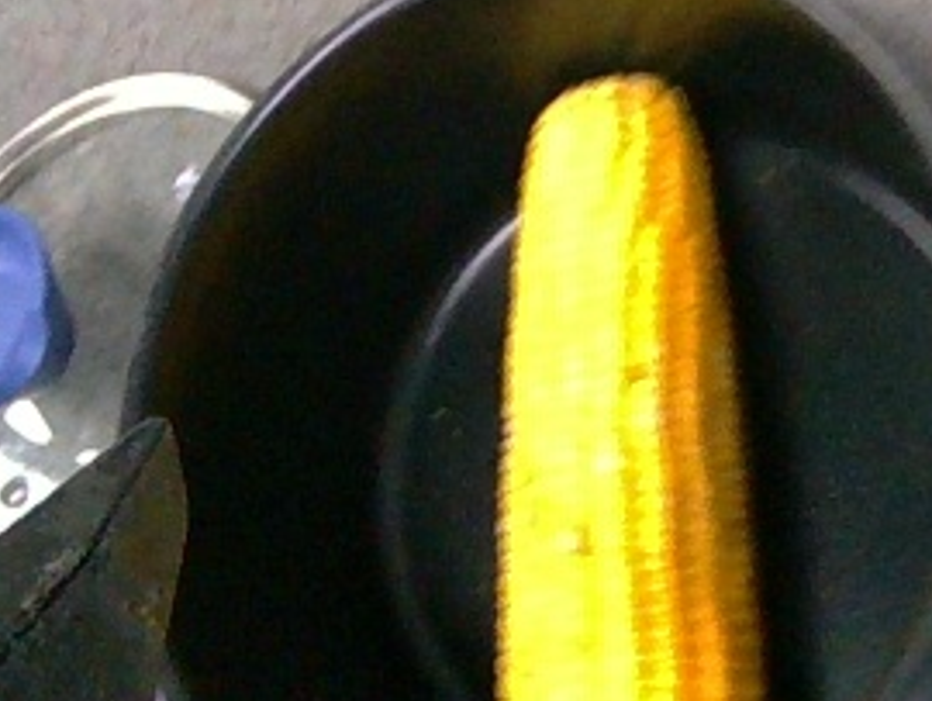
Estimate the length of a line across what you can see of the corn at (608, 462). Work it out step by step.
Actual size ~ 5.0 cm
Edge pixels: (498, 462), (747, 462)
Apparent size = 747 - 498 = 249 px
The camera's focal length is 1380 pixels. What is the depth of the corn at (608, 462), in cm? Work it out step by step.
Depth = focal length * actual size / apparent size = 1380 * 5.0 / 249 = 27.7 cm
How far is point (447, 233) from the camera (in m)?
0.338
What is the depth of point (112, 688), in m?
0.088
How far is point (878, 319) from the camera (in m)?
0.302
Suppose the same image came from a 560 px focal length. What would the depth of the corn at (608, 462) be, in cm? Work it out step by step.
Depth = focal length * actual size / apparent size = 560 * 5.0 / 249 = 11.2 cm
